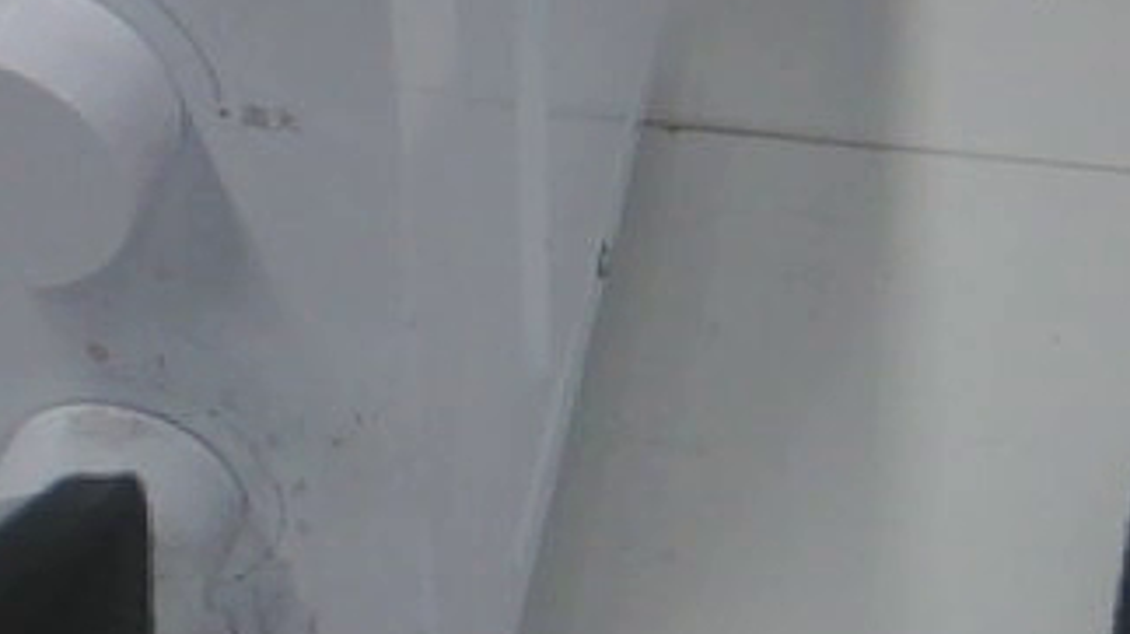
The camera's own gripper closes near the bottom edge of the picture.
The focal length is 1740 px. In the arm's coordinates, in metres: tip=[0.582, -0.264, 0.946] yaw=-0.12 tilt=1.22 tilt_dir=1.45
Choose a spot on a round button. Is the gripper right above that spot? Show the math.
Round button: pixel (15, 120)
Where the gripper would land: below the image
Offset right in the image ≈ -0.071 m
Offset up in the image ≈ 0.089 m
Image right, in the arm's axes = (cos(yaw), sin(yaw)) = (cos(-0.12), sin(-0.12)) = (0.993, -0.120)
Image up, in the arm's axes = (-sin(yaw), cos(yaw)) = (0.120, 0.993)
Move = offset right × image right + offset up × image up = -0.071 × (0.993, -0.120) + 0.089 × (0.120, 0.993) = (-0.060, 0.097) m
Goal = tip + move = (0.582, -0.264) + (-0.060, 0.097) = (0.522, -0.167) m
Length of the move = √((-0.060)² + 0.097²) = 0.114 m
Lined up (within 0.02 m)? 0.114 ≥ 0.02, so no
